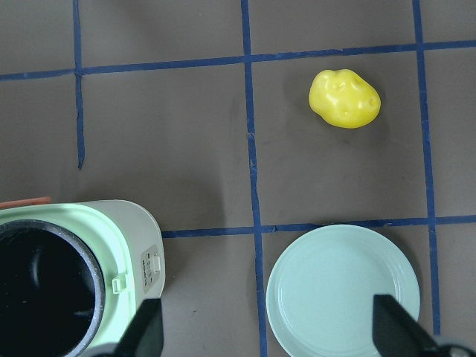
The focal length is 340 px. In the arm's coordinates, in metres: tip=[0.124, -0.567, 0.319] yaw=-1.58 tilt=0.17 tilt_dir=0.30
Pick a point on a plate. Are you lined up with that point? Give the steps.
Plate: at (341, 290)
Spot straight below the gripper: (261, 235)
Offset right in the picture ≈ 0.107 m
Offset up in the picture ≈ -0.075 m
Picture right, in the arm's axes = (cos(yaw), sin(yaw)) = (cos(-1.58), sin(-1.58)) = (-0.009, -1.000)
Picture up, in the arm's axes = (-sin(yaw), cos(yaw)) = (1.000, -0.009)
Move = offset right · picture right + offset up · picture up = 0.107 · (-0.009, -1.000) + (-0.075) · (1.000, -0.009) = (-0.076, -0.106) m
Target = tip + move = (0.124, -0.567) + (-0.076, -0.106) = (0.048, -0.673) m
Distance to move = √((-0.076)² + (-0.106)²) = 0.130 m
Lined up (within 0.02 m)? 0.130 ≥ 0.02, so no
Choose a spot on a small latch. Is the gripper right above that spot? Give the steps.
Small latch: at (117, 283)
Spot straight below the gripper: (261, 235)
Offset right in the picture ≈ -0.131 m
Offset up in the picture ≈ -0.023 m
Picture right, in the arm's axes = (cos(yaw), sin(yaw)) = (cos(-1.58), sin(-1.58)) = (-0.009, -1.000)
Picture up, in the arm's axes = (-sin(yaw), cos(yaw)) = (1.000, -0.009)
Move = offset right · picture right + offset up · picture up = -0.131 · (-0.009, -1.000) + (-0.023) · (1.000, -0.009) = (-0.022, 0.131) m
Target = tip + move = (0.124, -0.567) + (-0.022, 0.131) = (0.102, -0.436) m
Distance to move = √((-0.022)² + 0.131²) = 0.133 m
Lined up (within 0.02 m)? 0.133 ≥ 0.02, so no
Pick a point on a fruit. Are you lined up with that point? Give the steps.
Fruit: at (344, 99)
Spot straight below the gripper: (261, 235)
Offset right in the picture ≈ 0.107 m
Offset up in the picture ≈ 0.172 m
Picture right, in the arm's axes = (cos(yaw), sin(yaw)) = (cos(-1.58), sin(-1.58)) = (-0.009, -1.000)
Picture up, in the arm's axes = (-sin(yaw), cos(yaw)) = (1.000, -0.009)
Move = offset right · picture right + offset up · picture up = 0.107 · (-0.009, -1.000) + 0.172 · (1.000, -0.009) = (0.171, -0.109) m
Target = tip + move = (0.124, -0.567) + (0.171, -0.109) = (0.295, -0.676) m
Distance to move = √(0.171² + (-0.109)²) = 0.203 m
Lined up (within 0.02 m)? 0.203 ≥ 0.02, so no
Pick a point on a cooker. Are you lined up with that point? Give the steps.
Cooker: at (131, 231)
Spot straight below the gripper: (261, 235)
Offset right in the picture ≈ -0.134 m
Offset up in the picture ≈ 0.020 m
Picture right, in the arm's axes = (cos(yaw), sin(yaw)) = (cos(-1.58), sin(-1.58)) = (-0.009, -1.000)
Picture up, in the arm's axes = (-sin(yaw), cos(yaw)) = (1.000, -0.009)
Move = offset right · picture right + offset up · picture up = -0.134 · (-0.009, -1.000) + 0.020 · (1.000, -0.009) = (0.021, 0.134) m
Target = tip + move = (0.124, -0.567) + (0.021, 0.134) = (0.145, -0.433) m
Distance to move = √(0.021² + 0.134²) = 0.136 m
Lined up (within 0.02 m)? 0.136 ≥ 0.02, so no
